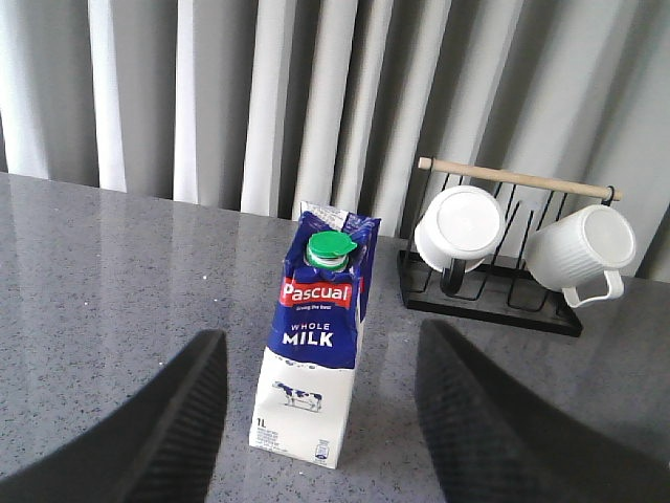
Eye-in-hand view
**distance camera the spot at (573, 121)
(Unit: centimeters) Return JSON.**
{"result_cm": 71.5}

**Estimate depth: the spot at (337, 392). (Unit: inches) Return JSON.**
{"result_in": 15.1}

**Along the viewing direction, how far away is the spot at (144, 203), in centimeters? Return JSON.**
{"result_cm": 78.5}

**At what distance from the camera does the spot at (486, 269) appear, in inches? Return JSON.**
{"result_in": 29.7}

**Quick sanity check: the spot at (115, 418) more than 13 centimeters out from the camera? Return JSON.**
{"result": false}

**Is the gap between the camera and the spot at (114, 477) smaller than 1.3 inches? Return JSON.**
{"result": false}

